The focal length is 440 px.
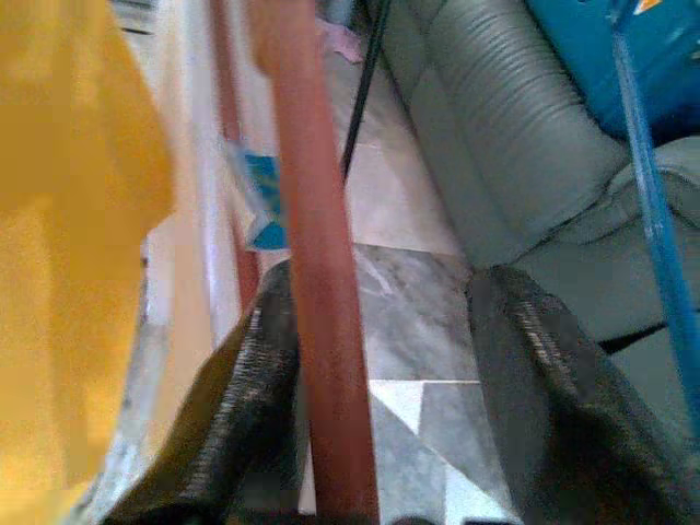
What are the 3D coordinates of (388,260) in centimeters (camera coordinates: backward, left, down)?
(-102.6, -9.6, 0.4)

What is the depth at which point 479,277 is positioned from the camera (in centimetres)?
9.5

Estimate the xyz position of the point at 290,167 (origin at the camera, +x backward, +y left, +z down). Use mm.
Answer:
(-70, 9, -14)

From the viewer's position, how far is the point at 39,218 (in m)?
0.213

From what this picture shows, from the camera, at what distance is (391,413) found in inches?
33.55

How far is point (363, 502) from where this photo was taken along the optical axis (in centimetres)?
6.6

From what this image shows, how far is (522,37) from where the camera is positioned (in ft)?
2.608

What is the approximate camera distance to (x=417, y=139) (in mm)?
1081

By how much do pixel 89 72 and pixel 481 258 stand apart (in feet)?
2.628

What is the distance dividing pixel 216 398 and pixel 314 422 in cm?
1.5

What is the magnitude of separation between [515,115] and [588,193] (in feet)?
0.607

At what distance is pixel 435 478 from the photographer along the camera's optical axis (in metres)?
0.820

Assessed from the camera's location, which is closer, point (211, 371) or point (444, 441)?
point (211, 371)

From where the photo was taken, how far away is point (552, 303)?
0.076m

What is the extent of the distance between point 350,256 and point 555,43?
0.870m

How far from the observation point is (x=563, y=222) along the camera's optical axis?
0.749 metres

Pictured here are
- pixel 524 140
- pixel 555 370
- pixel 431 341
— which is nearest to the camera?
pixel 555 370

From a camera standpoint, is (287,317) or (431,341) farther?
(431,341)

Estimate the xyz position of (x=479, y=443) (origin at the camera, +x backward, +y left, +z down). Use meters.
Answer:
(-0.887, -0.265, 0.367)

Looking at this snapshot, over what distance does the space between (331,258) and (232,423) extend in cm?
2.6

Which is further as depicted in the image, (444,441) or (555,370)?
(444,441)

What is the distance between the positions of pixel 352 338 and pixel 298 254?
15 mm

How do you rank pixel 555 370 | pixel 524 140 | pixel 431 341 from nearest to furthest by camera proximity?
pixel 555 370, pixel 524 140, pixel 431 341
